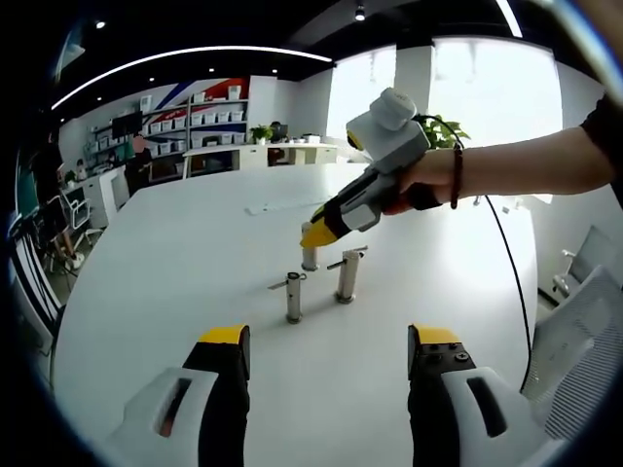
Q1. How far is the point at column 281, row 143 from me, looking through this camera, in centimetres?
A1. 321 cm

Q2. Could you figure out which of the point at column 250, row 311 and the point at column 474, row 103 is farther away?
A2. The point at column 474, row 103

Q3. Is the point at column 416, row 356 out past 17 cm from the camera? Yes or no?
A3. No

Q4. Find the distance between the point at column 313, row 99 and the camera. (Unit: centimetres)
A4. 429 cm

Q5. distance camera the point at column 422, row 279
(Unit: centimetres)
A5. 29 cm

